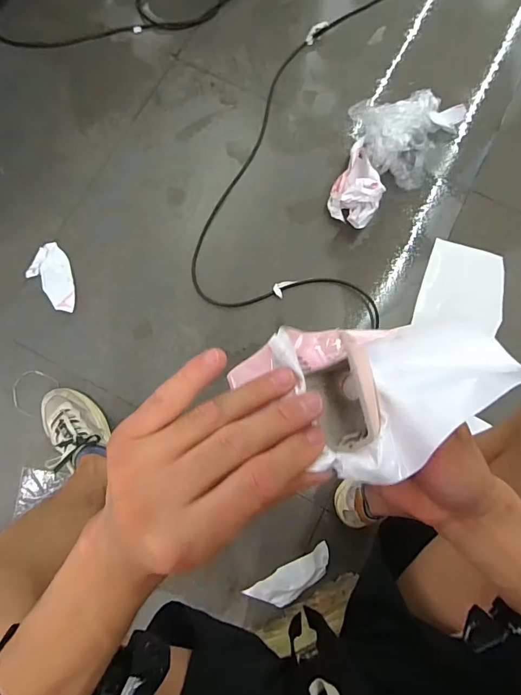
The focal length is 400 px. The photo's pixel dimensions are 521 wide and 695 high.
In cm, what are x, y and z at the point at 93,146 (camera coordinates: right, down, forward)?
(-38.9, -46.7, 93.2)

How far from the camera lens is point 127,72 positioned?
38.53 inches

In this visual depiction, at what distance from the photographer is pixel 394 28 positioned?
986 millimetres

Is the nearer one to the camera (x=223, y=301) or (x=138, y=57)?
(x=223, y=301)

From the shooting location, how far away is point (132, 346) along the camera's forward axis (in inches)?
33.84

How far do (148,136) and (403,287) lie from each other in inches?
27.24

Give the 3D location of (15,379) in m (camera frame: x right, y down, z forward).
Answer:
(-0.512, 0.066, 0.838)

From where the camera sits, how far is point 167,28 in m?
1.021

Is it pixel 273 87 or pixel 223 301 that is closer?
pixel 223 301

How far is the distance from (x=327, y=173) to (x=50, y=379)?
2.486 feet

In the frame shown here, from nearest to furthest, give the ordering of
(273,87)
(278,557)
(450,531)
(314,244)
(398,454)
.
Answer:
(398,454) < (450,531) < (278,557) < (314,244) < (273,87)

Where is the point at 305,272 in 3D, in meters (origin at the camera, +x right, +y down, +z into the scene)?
(0.098, -0.163, 0.877)

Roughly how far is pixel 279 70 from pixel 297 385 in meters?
1.038

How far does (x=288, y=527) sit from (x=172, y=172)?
0.826 m

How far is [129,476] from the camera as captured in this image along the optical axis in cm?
18.8

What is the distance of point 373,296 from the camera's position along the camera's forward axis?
0.874 m

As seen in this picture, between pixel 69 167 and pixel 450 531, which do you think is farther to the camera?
pixel 69 167

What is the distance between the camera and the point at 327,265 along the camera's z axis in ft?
2.876

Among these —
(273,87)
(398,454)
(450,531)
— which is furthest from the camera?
(273,87)

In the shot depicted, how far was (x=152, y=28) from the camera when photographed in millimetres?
1019

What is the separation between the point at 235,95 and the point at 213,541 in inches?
41.55

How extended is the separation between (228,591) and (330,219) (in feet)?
2.593

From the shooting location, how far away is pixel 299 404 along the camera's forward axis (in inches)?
7.98
